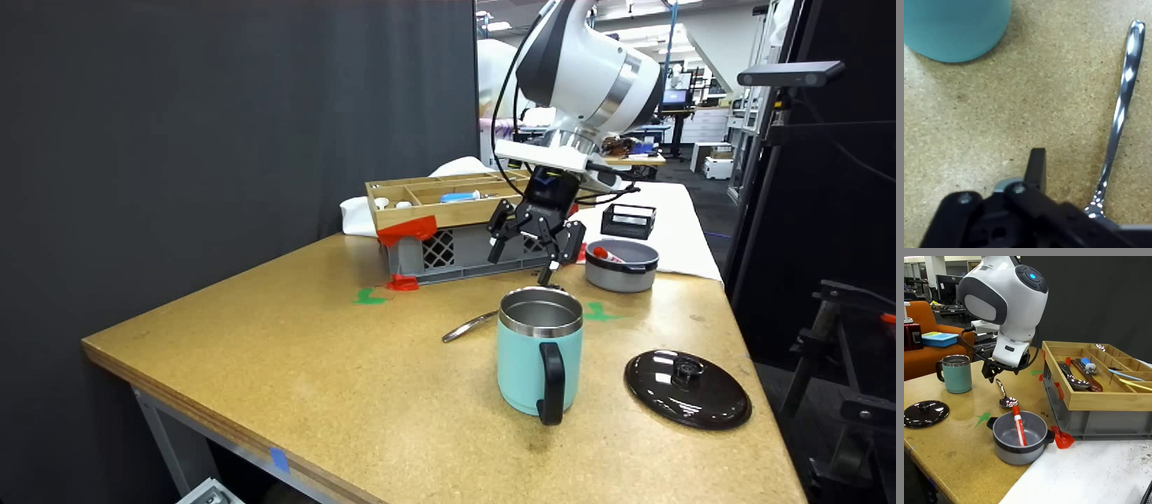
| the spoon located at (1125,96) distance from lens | 23.1 centimetres |
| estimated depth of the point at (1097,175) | 22.5 centimetres |
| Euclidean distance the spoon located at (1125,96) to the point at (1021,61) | 8.6 centimetres |
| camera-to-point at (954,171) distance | 22.8 centimetres |
